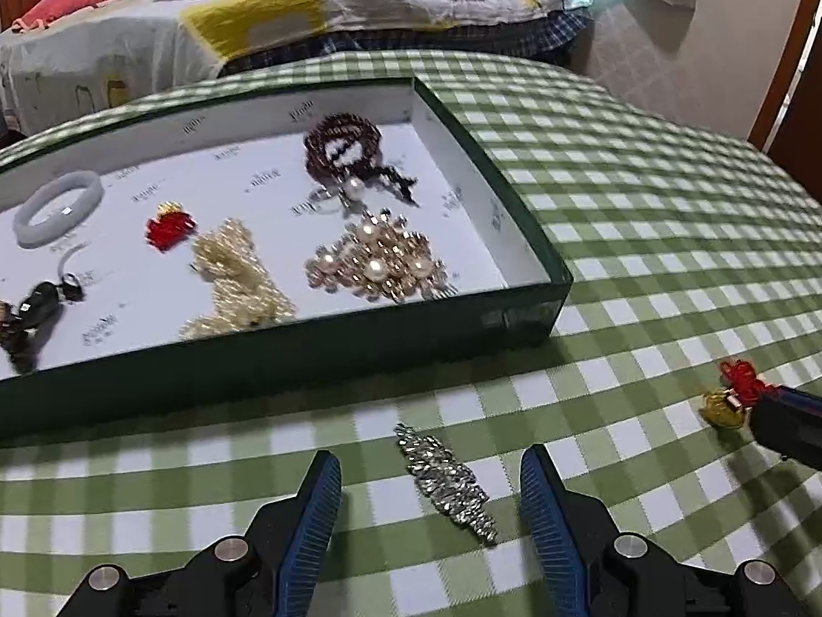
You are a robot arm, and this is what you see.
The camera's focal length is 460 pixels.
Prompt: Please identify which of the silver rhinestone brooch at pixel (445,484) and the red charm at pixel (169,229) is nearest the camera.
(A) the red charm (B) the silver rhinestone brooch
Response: B

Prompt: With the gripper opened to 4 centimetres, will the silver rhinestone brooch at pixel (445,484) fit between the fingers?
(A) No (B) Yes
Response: B

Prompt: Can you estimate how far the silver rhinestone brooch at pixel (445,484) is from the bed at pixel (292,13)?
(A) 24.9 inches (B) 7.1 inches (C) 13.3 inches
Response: A

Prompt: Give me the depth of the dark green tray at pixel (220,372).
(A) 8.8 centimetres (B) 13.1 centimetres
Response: B

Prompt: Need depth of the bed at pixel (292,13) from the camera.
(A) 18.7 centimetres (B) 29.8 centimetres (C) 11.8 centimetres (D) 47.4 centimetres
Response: D

